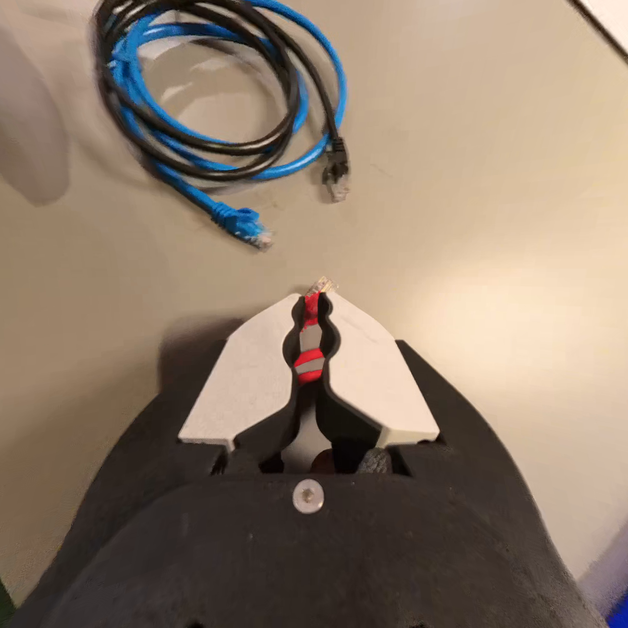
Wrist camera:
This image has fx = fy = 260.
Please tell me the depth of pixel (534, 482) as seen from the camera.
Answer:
15.8 cm
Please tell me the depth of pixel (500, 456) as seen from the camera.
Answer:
6.0 cm
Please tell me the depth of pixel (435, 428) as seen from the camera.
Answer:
6.6 cm
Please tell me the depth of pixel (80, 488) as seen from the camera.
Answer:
12.5 cm
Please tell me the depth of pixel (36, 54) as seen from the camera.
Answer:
16.6 cm
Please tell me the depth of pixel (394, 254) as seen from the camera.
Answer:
17.5 cm
